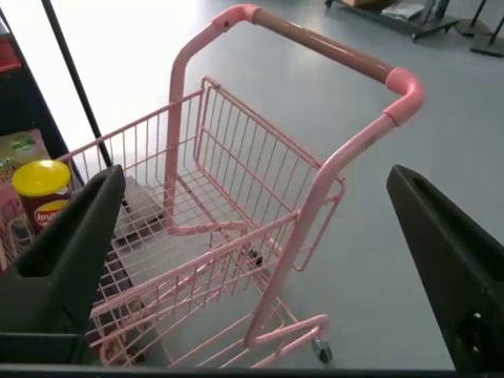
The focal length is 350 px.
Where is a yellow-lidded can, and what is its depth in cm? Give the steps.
Pixel: (41, 179)
Endpoints: (22, 203), (67, 184)
Size in pixels = √((67 − 22)² + (203 − 184)²) = 49 px
Real size ≈ 6.1 cm
Distance = focal length × real size / size in pixels = 350 × 6.1 / 49 = 43.6 cm
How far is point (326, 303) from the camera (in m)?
1.19
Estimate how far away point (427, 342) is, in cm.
109.5
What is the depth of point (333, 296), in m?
1.20
